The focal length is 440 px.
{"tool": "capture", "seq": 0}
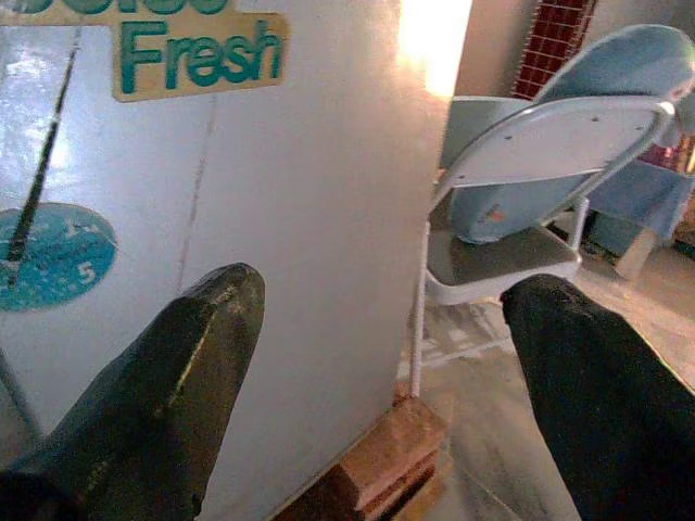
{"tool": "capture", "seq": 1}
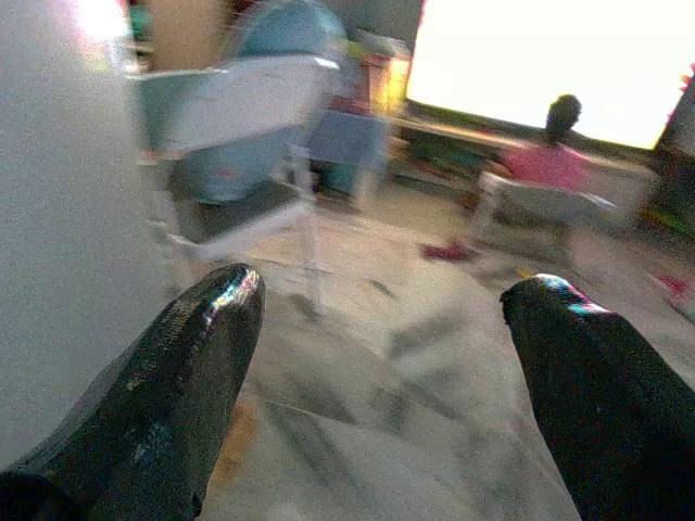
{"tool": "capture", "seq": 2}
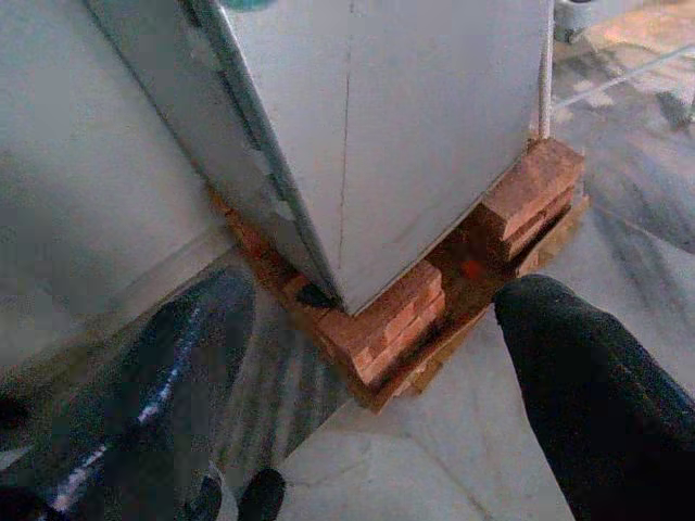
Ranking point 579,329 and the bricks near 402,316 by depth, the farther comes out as the bricks near 402,316.
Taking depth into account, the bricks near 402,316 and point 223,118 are 41.3 cm apart.
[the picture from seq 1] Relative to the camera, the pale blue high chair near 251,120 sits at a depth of 86.5 cm.
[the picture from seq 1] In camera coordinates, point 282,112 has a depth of 91.9 cm.
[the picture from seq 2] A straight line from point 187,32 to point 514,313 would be 33.0 cm long.
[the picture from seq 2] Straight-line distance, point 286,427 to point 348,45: 67.4 cm.
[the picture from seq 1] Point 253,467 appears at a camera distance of 88.9 cm.
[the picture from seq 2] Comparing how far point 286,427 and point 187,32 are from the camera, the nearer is point 187,32.
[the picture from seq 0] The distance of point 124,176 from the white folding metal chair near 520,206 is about 75.2 cm.
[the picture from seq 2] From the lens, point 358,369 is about 69.9 cm away.
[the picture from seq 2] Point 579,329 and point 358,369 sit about 64.7 cm from each other.
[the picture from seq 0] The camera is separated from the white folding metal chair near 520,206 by 84.3 cm.
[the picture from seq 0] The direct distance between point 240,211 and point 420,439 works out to 59.9 cm.
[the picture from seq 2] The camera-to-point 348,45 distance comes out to 37.7 cm.
